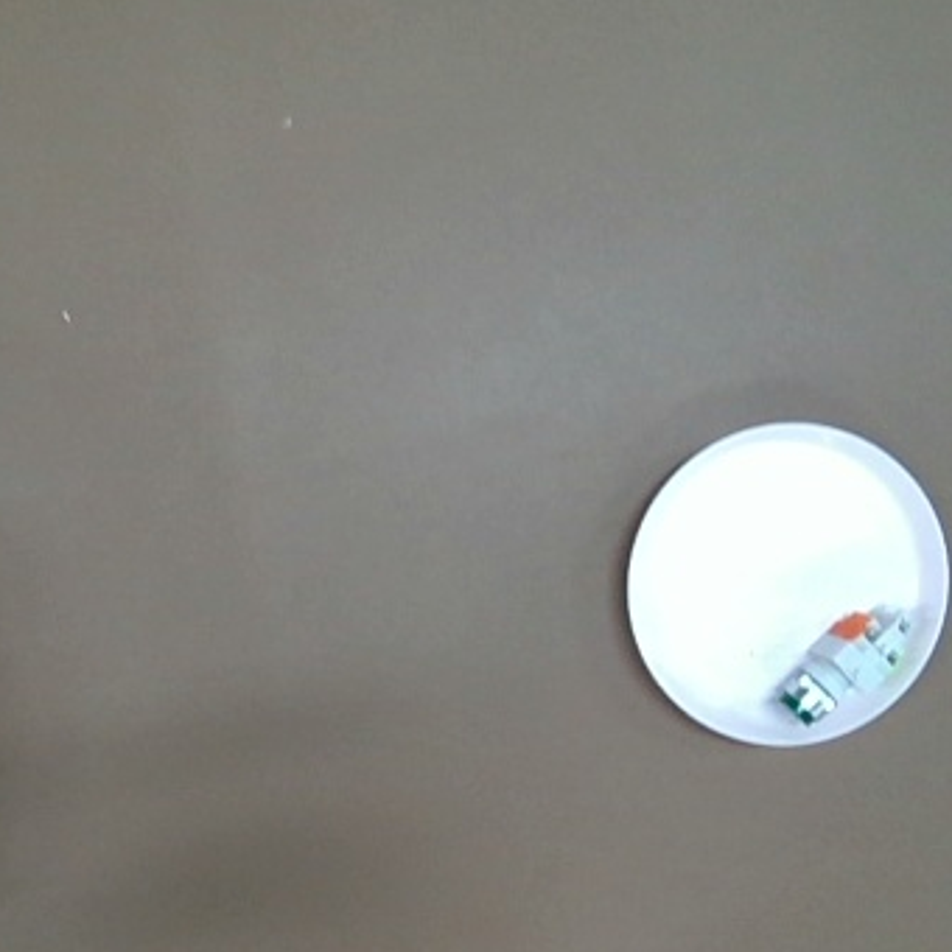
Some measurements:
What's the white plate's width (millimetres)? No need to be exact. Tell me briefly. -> Best guess: 185 millimeters.
